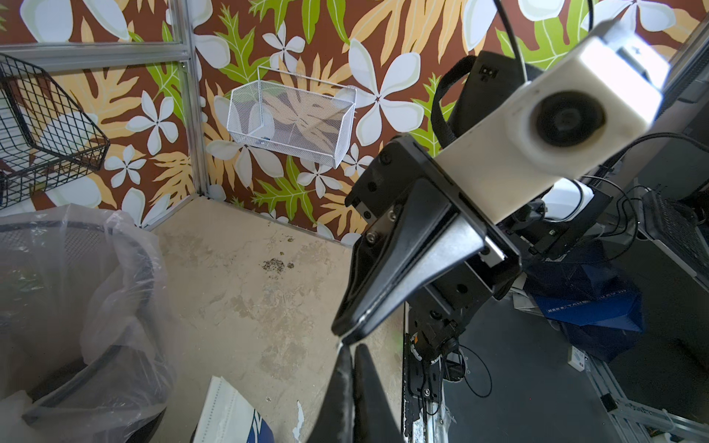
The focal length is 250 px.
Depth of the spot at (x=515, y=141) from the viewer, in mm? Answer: About 99 millimeters
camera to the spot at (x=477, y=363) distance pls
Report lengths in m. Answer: About 0.596 meters
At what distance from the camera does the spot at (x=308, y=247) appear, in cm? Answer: About 75.8 centimeters
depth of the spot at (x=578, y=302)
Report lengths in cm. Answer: About 63.6 centimeters
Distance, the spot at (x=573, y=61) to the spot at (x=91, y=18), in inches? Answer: About 27.5 inches
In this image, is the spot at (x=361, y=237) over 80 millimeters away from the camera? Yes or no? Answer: Yes
